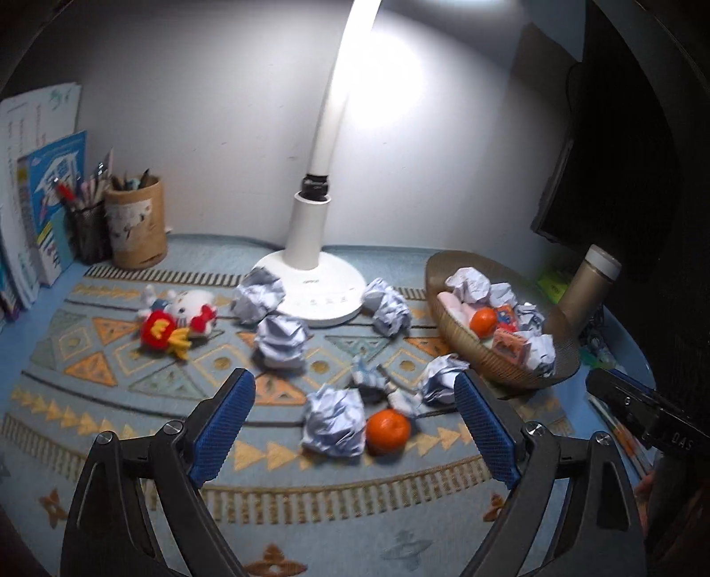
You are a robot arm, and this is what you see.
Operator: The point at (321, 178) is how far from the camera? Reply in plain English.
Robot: Relative to the camera, the point at (321, 178) sits at a depth of 31.2 centimetres.
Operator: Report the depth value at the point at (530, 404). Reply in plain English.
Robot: The depth at the point at (530, 404) is 28.2 centimetres.
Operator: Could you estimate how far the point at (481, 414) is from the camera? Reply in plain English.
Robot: From where the picture was taken, the point at (481, 414) is about 8.2 centimetres away.
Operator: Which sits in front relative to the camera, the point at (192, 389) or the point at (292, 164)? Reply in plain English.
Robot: Between the point at (192, 389) and the point at (292, 164), the one more in the foreground is the point at (192, 389).
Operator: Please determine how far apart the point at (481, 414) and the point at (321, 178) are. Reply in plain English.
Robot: The segment joining the point at (481, 414) and the point at (321, 178) has a length of 30.7 centimetres.
